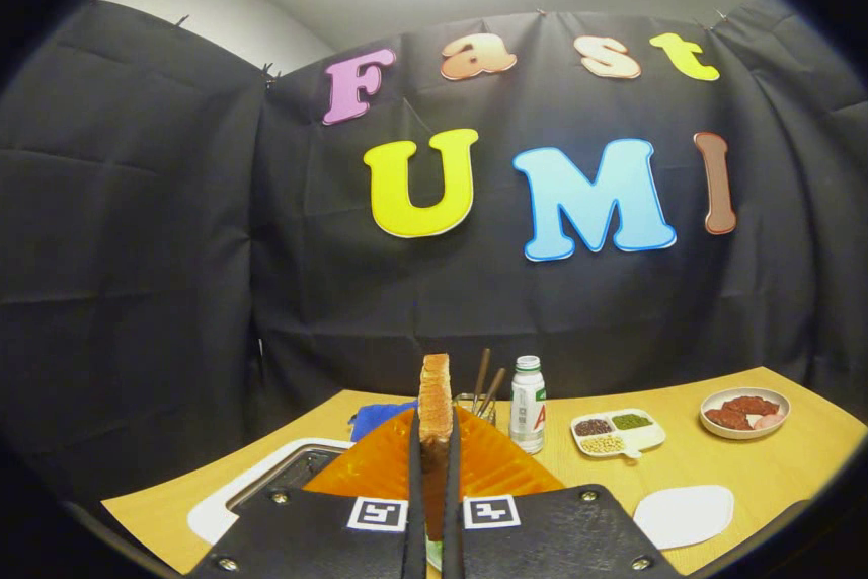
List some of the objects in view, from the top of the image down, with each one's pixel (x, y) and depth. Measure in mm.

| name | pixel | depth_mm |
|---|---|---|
| pink letter F | [353, 75] | 927 |
| blue letter M | [624, 181] | 673 |
| yellow letter U | [394, 213] | 853 |
| white bottle | [528, 408] | 473 |
| blue cloth | [368, 418] | 537 |
| white divided plate | [636, 441] | 432 |

